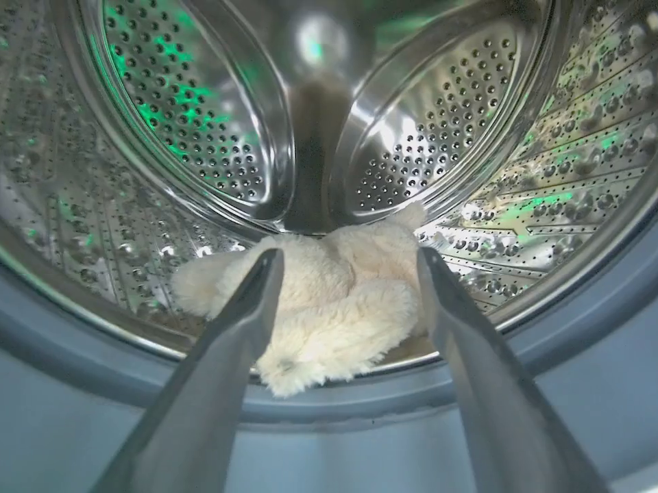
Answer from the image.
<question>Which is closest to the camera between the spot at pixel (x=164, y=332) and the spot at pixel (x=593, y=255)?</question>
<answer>spot at pixel (x=593, y=255)</answer>
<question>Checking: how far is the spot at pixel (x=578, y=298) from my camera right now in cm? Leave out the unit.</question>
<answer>15.8</answer>
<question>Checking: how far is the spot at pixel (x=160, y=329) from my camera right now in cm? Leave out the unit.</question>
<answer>20.0</answer>
